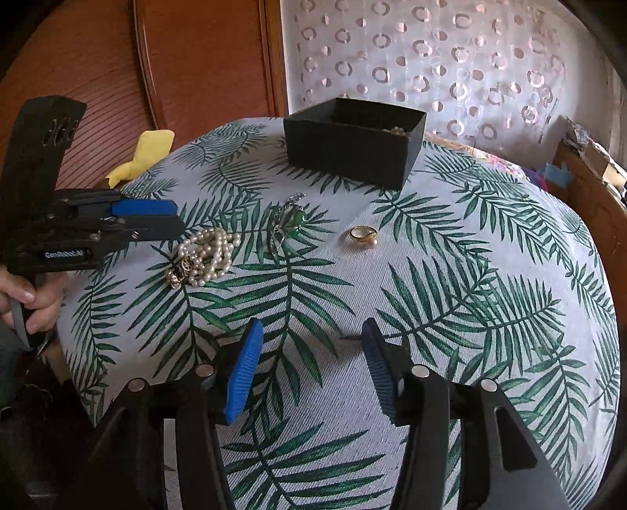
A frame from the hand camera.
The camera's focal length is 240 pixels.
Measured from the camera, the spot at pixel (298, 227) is 7.2 inches away.
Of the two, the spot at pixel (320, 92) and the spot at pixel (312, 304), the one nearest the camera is the spot at pixel (312, 304).
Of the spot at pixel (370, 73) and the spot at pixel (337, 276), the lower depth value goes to the spot at pixel (337, 276).
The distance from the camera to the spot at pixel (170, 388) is 2.5 inches.
